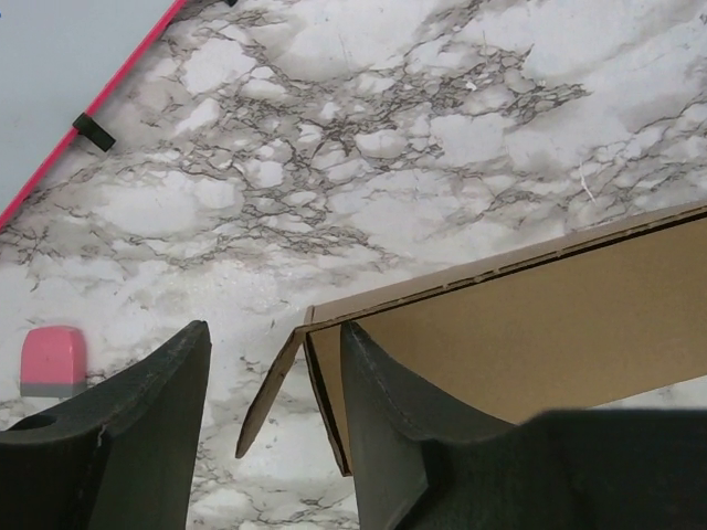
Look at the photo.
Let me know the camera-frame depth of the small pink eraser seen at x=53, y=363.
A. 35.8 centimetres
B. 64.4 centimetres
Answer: A
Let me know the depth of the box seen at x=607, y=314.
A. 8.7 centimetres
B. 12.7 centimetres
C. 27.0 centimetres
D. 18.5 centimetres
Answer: D
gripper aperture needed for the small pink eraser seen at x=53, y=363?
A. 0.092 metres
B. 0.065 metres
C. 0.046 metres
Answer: C
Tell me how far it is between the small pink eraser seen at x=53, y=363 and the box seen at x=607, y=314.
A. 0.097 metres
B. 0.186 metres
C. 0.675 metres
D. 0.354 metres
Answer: D
